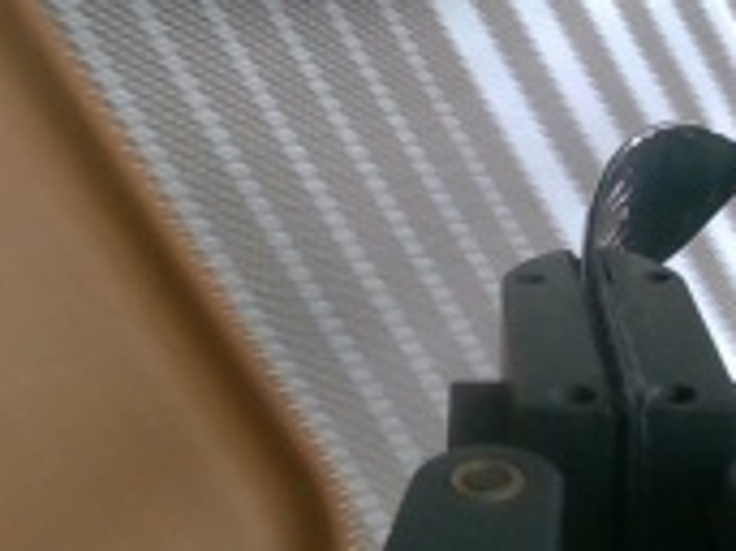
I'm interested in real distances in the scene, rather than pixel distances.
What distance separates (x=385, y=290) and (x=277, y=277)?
2.3 cm

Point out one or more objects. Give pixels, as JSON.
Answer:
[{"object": "fork", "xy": [712, 161]}]

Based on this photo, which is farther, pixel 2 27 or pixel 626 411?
pixel 2 27

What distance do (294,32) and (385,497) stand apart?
93 millimetres

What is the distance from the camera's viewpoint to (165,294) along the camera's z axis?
0.162 meters

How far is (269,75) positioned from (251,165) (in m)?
0.019

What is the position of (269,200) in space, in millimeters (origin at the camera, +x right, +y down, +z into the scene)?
(-18, -14, 180)

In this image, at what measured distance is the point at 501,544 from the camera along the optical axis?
0.065 metres

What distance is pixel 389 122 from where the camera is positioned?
0.196 meters

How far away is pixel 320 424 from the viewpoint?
0.576ft

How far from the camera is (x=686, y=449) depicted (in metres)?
0.079

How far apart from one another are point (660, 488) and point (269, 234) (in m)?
0.111

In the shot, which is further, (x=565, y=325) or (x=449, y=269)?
(x=449, y=269)

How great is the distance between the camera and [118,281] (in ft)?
0.528

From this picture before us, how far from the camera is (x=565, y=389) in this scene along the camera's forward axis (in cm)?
8.6

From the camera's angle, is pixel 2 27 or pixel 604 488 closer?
pixel 604 488

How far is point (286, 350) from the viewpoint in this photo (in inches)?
6.91

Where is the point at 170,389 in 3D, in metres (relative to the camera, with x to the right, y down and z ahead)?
(-0.032, 0.019, 0.161)
